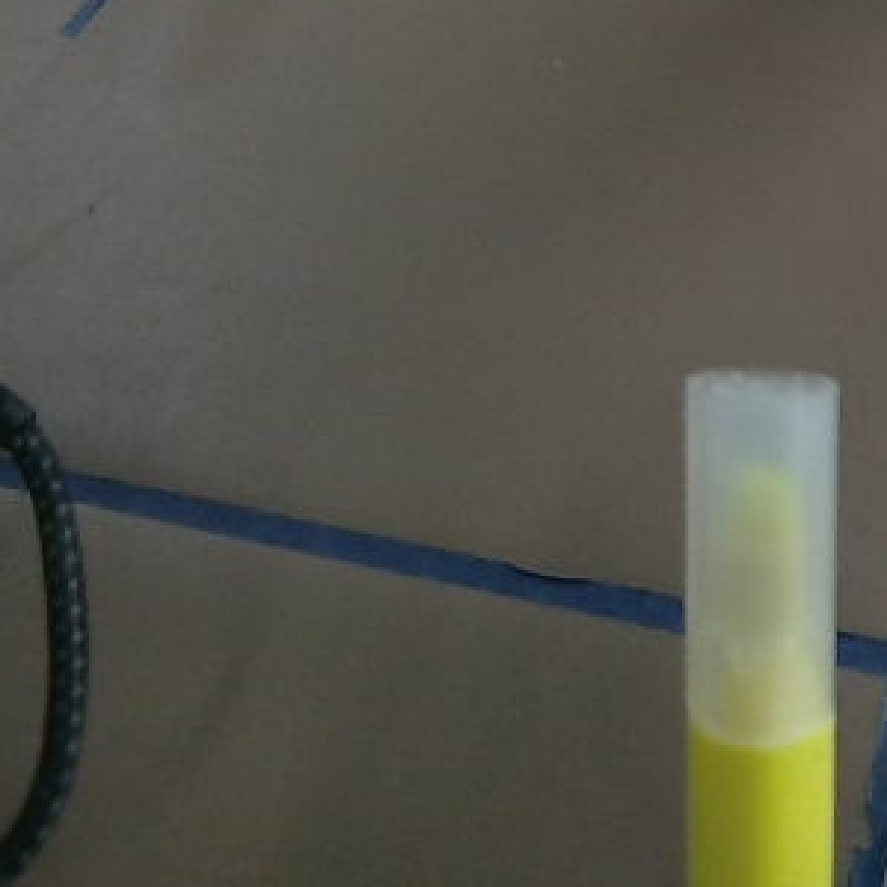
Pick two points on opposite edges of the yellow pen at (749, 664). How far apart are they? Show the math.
Physical size ≈ 1.5 cm
Edge pixels: (686, 664), (832, 664)
Apparent size = 832 - 686 = 146 px
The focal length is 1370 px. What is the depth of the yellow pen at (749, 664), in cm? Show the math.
Depth = focal length × physical size / apparent size = 1370 × 1.5 / 146 = 14.1 cm
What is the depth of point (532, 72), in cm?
52.7
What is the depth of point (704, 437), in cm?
13.9
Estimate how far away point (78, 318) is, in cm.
47.3
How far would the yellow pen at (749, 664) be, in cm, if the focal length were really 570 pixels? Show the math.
Depth = focal length × physical size / apparent size = 570 × 1.5 / 146 = 5.9 cm
